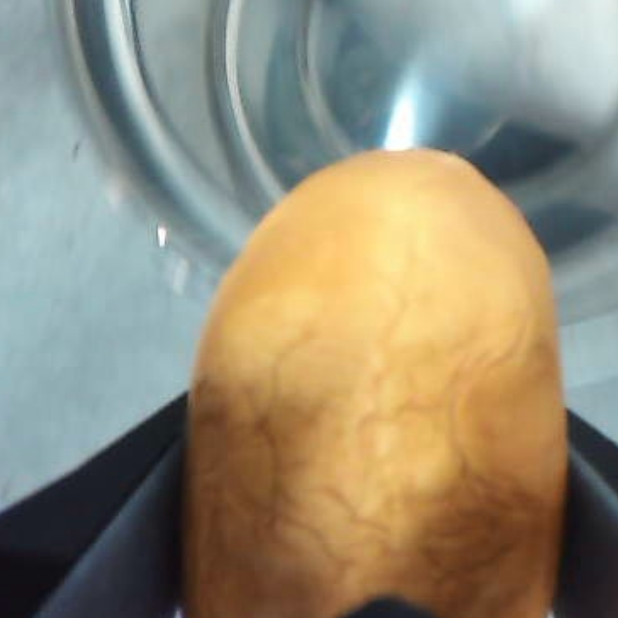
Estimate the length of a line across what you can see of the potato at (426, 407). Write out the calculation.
Actual span ≈ 4.7 cm
Endpoints: (191, 407), (562, 407)
Span in pixels = 562 - 191 = 371 px
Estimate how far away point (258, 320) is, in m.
0.089
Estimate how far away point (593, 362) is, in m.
0.321
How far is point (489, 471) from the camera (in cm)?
8.4
